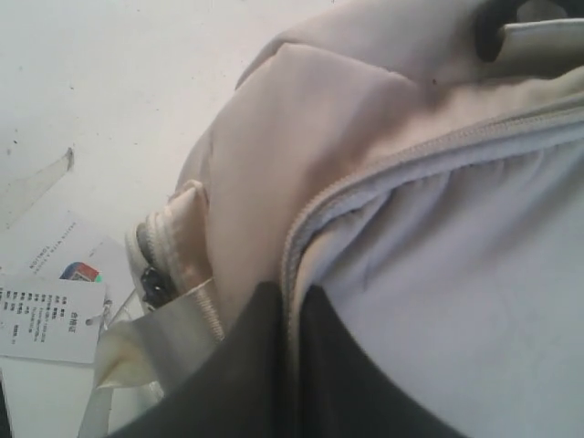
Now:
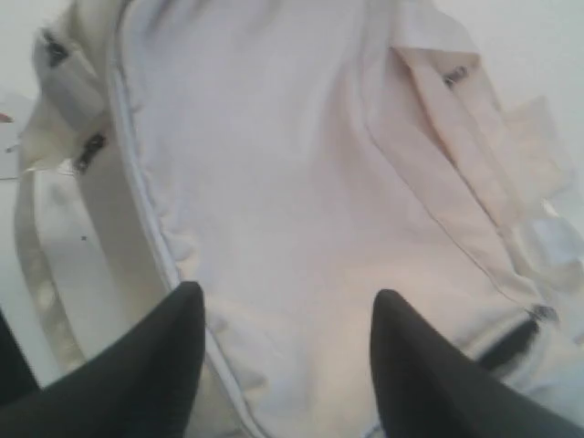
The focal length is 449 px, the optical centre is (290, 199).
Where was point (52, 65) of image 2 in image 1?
[148, 295]
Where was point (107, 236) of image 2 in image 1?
out of view
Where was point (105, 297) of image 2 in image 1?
out of view
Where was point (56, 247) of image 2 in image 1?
out of view
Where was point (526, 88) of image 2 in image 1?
out of view
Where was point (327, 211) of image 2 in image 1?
out of view
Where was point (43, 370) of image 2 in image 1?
out of view
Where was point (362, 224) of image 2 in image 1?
out of view
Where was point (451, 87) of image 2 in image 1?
out of view
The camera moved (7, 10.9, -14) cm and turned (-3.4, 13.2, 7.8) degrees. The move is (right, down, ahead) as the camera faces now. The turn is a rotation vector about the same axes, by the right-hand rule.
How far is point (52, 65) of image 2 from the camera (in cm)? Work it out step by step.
In image 1: (148, 295)
Lens distortion: small
Corrected for the turn = (148, 295) rotated by (3.4, -13.2, -7.8) degrees = (41, 303)
Parallax in y = 303 − 65 = 238 px
Pixels from centre = 303 − 199 = 104 px
Depth = (focal length × move down − pixels from centre × move ahead) ÷ parallax = (449 × 10.9 − 104 × (-14)) ÷ 238 = (4894.1 − (-1456)) ÷ 238 = 6350.1 ÷ 238 = 26.7 cm
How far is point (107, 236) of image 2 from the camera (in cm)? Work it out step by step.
In image 1: out of view, so can't triangulate
Depth by eye ≈ 35.1 cm
